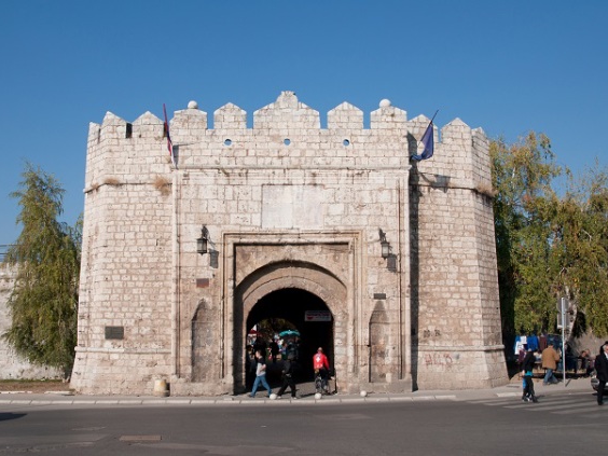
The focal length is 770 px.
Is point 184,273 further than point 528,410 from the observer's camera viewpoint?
Yes

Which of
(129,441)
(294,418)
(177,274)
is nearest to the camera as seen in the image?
(129,441)

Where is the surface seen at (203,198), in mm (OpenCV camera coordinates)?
(-2453, -708, 18747)

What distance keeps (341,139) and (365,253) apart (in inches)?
113

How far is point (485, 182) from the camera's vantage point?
68.5 feet

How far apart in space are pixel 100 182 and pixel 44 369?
31.8 feet

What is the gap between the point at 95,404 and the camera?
673 inches

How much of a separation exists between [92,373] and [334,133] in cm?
839

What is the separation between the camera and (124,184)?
19353 mm

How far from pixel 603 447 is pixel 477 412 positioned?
14.8ft

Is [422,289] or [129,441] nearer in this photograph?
[129,441]

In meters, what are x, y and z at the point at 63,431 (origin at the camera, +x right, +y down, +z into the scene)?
(-3.82, 3.23, 12.21)

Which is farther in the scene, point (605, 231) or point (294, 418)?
point (605, 231)

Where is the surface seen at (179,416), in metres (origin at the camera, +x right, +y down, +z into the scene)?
(-2.31, 3.50, 14.31)

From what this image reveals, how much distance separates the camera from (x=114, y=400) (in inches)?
688

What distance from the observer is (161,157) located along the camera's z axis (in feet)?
63.5

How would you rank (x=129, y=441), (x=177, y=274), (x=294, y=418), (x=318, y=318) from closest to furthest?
(x=129, y=441), (x=294, y=418), (x=177, y=274), (x=318, y=318)

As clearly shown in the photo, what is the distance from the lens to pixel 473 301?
64.2ft

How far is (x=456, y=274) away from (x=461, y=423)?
7.01 m

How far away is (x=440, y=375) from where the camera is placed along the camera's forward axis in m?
19.2

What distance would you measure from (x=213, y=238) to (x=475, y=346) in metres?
7.10

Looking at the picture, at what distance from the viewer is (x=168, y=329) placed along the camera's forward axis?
18.8m

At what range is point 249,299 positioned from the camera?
18.9 metres
